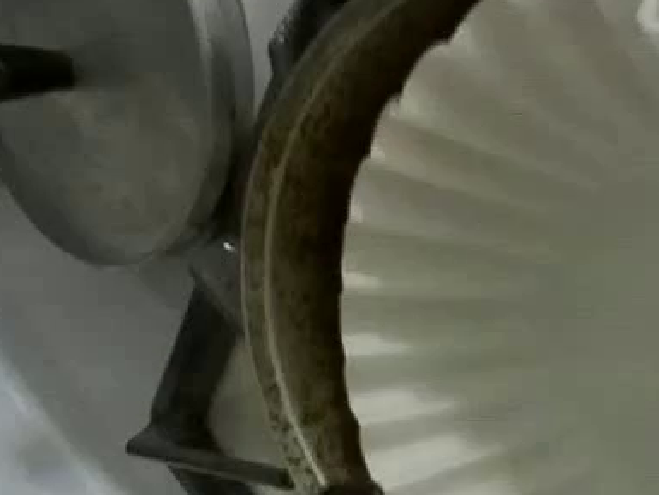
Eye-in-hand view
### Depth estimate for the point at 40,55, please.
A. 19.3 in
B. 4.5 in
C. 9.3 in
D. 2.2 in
A

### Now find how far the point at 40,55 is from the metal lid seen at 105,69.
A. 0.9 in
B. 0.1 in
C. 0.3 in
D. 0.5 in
A

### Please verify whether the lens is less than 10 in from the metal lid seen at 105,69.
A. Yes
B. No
B

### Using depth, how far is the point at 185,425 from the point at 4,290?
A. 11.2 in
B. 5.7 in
B

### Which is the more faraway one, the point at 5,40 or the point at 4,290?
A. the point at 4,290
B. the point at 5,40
A

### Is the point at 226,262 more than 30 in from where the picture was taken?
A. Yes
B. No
B

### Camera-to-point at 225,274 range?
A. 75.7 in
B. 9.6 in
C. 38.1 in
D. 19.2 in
D

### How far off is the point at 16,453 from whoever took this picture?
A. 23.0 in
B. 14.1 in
A

